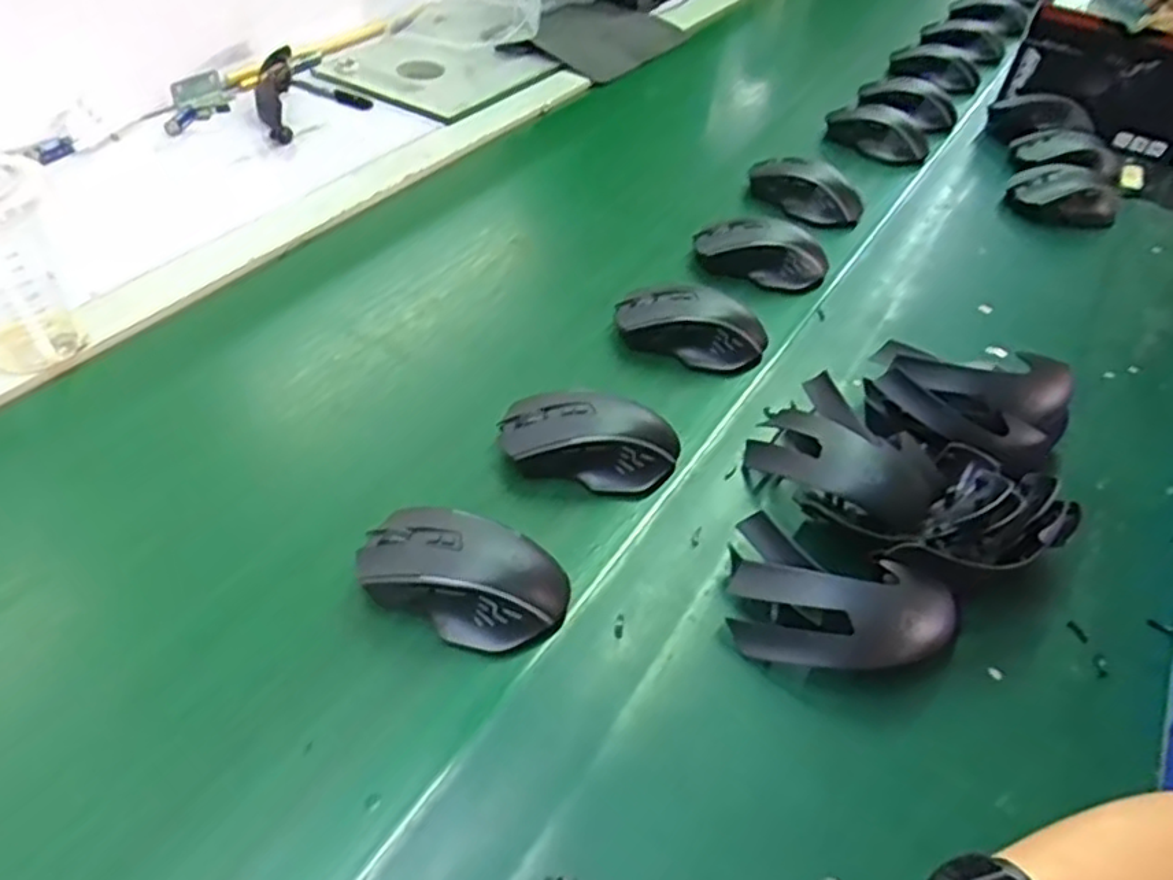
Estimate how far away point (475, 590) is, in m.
0.442
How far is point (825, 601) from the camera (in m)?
0.420
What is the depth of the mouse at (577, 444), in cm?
54.6
